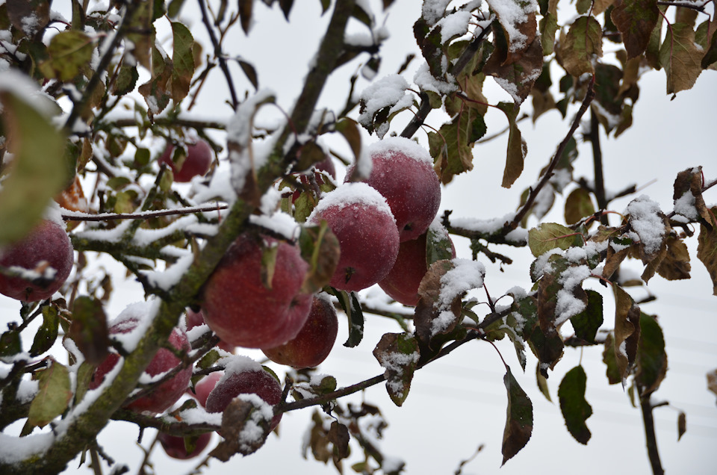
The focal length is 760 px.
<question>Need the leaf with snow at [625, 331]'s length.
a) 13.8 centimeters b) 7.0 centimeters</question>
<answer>b)</answer>
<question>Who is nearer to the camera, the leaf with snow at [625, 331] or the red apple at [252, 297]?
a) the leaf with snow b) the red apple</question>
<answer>b)</answer>
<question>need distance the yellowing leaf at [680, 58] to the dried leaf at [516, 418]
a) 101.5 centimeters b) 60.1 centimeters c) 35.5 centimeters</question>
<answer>c)</answer>
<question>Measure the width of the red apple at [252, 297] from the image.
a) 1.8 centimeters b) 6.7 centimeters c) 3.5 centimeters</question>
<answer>b)</answer>
